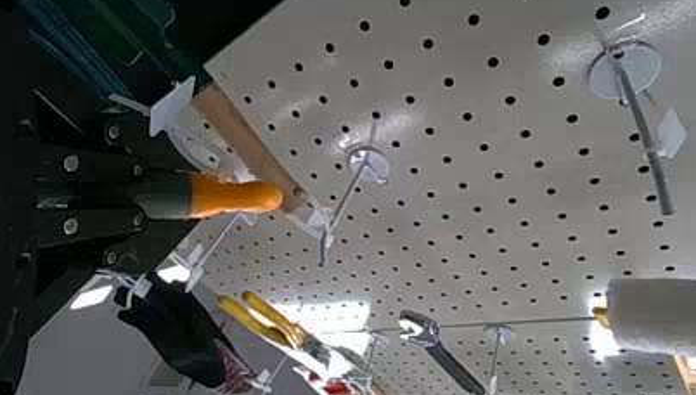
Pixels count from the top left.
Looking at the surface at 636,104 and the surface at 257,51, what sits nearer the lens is the surface at 636,104.
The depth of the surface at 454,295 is 413 millimeters.
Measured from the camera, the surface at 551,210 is 294 millimeters away.
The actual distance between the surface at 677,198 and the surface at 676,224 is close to 27 millimeters.
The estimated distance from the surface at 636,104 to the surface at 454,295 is 280 millimeters.
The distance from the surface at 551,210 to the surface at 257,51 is 254 millimeters.
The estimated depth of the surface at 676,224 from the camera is 271 millimeters.
